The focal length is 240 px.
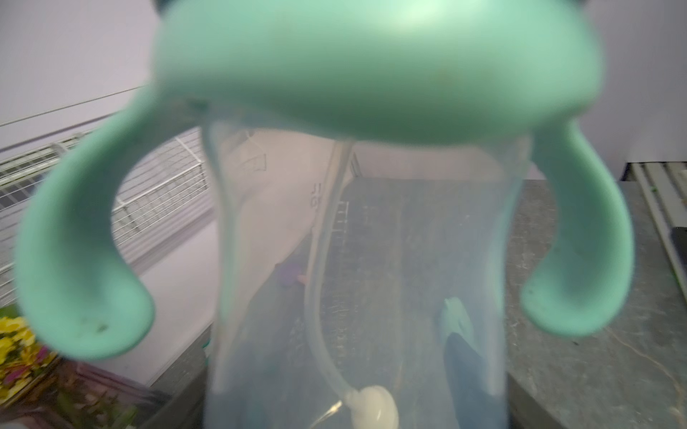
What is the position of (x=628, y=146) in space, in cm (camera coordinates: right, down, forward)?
(59.4, -12.9, 50.6)

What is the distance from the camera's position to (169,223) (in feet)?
1.61

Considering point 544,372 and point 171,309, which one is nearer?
point 544,372

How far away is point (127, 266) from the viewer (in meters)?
0.06

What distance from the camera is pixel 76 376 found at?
274 millimetres

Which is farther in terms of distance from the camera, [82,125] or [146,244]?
[146,244]

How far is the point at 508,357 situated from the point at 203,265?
1.921 feet

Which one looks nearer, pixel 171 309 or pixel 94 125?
pixel 94 125

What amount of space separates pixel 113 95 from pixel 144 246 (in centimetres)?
25.0

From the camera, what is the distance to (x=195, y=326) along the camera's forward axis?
1.763 ft

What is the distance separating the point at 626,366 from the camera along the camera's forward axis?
10.92 inches

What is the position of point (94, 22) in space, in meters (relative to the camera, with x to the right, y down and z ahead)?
(-0.386, -0.271, 0.368)

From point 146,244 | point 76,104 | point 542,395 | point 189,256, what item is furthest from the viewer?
point 189,256

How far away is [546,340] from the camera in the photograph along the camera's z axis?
31.9cm

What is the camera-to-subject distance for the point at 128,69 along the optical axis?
40.0 centimetres

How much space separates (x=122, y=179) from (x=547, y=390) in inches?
16.44

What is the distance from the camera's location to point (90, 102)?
0.37 m

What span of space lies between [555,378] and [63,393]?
55.8 cm

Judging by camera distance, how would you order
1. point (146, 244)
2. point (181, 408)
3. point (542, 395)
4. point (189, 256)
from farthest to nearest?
1. point (189, 256)
2. point (146, 244)
3. point (542, 395)
4. point (181, 408)

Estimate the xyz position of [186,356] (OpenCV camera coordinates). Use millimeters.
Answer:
(-317, 267, 475)

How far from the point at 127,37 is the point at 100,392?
1.609 feet

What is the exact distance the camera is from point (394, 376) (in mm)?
67

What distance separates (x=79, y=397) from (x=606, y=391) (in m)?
0.59
